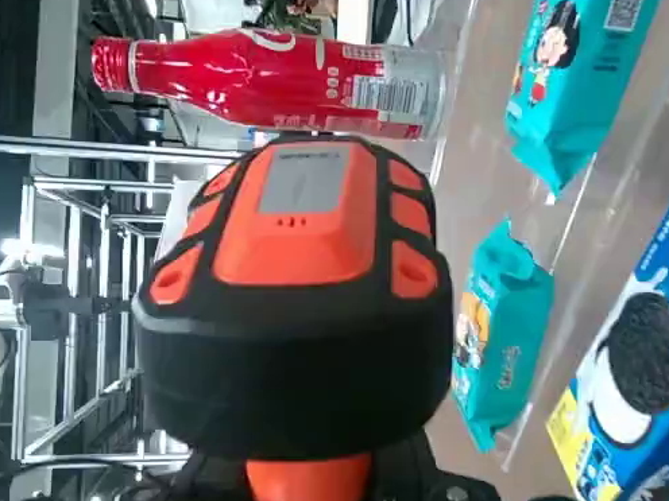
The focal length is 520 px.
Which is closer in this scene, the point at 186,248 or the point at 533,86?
the point at 186,248

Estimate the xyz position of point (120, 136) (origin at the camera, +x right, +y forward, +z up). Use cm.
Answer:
(-229.3, 571.0, 122.3)

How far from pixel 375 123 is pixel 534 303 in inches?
5.15

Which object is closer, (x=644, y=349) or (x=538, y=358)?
(x=644, y=349)

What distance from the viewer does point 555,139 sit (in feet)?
0.754

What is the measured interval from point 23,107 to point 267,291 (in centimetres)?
618.6

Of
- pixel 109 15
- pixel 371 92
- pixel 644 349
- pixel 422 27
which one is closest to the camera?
pixel 644 349

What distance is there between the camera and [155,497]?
102mm

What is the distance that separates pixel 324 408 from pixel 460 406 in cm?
24.7

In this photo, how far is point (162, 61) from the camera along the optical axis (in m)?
0.278

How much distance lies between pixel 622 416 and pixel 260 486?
0.189m

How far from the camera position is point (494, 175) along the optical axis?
555 millimetres

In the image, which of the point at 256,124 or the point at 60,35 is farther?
the point at 60,35

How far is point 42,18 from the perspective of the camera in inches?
212.49

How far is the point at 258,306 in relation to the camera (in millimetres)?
79

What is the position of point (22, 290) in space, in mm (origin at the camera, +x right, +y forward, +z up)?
(-519, 879, -67)

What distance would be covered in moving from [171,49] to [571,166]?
8.26 inches

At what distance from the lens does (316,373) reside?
76 millimetres

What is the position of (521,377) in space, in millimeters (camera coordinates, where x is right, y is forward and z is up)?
(104, 283, -71)

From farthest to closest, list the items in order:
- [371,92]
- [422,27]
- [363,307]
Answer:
[422,27] → [371,92] → [363,307]

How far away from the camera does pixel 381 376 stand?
7.8 cm

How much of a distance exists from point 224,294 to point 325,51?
0.230 meters

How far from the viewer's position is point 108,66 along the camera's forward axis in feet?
0.904
